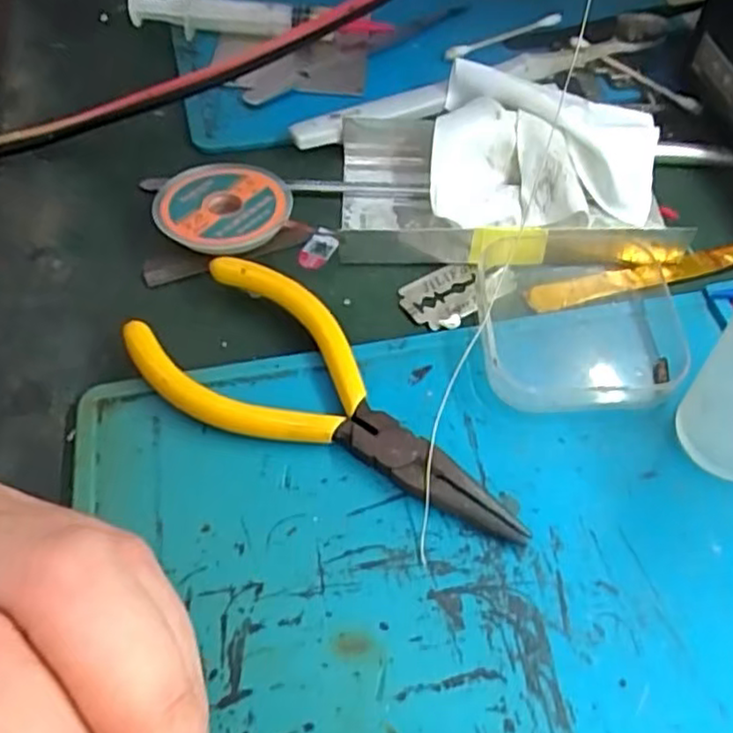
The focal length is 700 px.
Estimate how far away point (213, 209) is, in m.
0.243
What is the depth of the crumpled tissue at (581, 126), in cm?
27.1
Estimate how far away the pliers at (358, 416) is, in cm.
20.5
